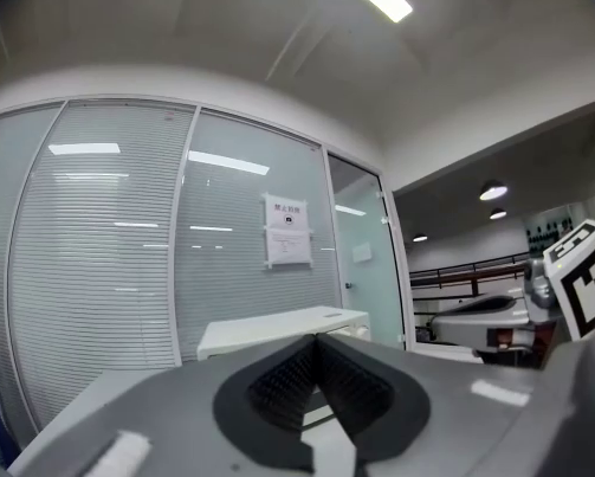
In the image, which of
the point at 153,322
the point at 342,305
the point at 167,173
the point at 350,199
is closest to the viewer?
the point at 153,322

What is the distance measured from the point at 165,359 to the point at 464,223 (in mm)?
6565

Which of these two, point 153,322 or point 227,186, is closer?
point 153,322

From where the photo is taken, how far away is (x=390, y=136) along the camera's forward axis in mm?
2065

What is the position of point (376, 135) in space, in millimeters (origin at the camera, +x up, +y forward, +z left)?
(1477, 2207, -1100)

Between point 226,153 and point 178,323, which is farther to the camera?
point 226,153

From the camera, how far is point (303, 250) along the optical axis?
3.847 ft

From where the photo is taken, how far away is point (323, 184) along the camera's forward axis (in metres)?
1.440

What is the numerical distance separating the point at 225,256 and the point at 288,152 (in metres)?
0.932

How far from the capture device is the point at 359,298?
207.9 centimetres

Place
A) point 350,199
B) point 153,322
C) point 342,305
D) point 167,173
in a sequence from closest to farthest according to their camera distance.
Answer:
point 153,322 → point 167,173 → point 342,305 → point 350,199

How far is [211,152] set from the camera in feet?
3.371

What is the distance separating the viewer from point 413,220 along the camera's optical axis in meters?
5.073

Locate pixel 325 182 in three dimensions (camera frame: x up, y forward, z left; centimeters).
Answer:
(47.1, 145.5, -23.5)

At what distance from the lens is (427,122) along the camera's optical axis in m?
1.619

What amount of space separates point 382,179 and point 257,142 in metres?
1.534

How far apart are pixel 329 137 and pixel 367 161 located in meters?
0.554

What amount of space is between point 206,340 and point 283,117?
1.670 meters

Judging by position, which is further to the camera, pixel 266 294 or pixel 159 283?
pixel 266 294

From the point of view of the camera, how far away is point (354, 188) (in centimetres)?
176.2

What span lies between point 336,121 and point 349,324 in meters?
2.104

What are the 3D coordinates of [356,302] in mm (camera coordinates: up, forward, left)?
(-814, 2104, -751)

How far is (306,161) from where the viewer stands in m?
1.414
